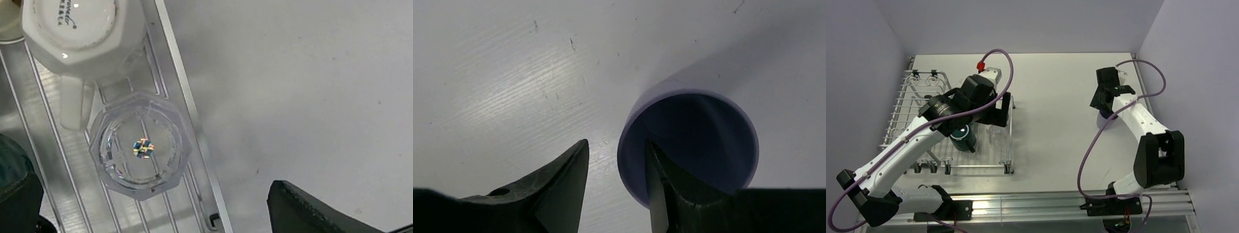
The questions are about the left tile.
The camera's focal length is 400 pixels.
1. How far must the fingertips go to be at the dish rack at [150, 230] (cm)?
26.8 cm in a straight line.
